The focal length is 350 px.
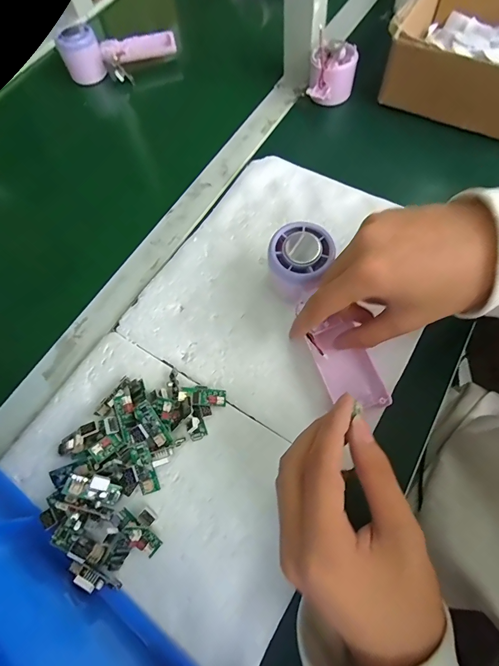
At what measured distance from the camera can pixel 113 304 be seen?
0.357 meters

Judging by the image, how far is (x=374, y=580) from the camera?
167 mm

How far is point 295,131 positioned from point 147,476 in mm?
468

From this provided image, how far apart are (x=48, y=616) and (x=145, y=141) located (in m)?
0.879

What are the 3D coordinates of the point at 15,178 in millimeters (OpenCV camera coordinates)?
(-496, -328, 732)

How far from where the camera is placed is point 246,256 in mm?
353

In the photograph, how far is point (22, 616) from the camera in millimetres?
177

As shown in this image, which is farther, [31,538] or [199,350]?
[199,350]

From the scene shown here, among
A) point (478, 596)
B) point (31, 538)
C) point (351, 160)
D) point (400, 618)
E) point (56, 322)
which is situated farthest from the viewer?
point (56, 322)

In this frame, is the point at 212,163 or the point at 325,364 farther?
the point at 212,163

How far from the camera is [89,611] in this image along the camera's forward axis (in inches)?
8.39

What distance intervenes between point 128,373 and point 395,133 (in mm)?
442

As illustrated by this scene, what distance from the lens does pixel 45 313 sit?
2.542ft

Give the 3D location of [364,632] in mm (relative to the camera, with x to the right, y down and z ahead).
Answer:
(54, 139, 161)

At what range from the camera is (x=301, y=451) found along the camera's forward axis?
201 millimetres

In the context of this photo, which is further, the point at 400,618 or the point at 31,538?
the point at 31,538

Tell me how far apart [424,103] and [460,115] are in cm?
4.3

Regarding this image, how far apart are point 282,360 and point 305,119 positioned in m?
0.361

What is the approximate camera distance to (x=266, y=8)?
598mm

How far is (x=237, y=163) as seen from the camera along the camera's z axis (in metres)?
0.425

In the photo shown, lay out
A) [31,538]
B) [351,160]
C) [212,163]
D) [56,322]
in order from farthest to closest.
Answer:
[56,322] > [351,160] > [212,163] > [31,538]

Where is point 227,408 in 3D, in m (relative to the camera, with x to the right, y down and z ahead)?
(-0.019, 0.065, 0.295)

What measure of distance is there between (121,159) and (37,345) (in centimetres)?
46.4
